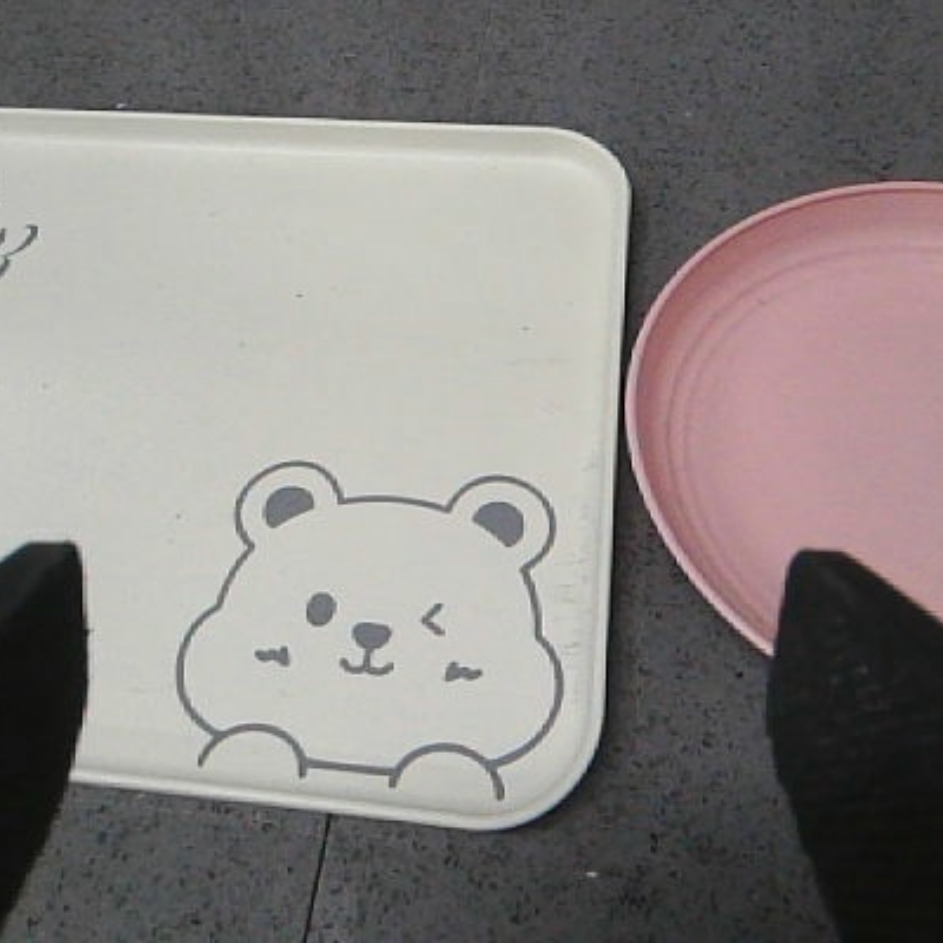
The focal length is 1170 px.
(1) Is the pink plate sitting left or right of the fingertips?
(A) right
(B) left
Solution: A
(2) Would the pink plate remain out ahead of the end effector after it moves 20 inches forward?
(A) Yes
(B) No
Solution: B
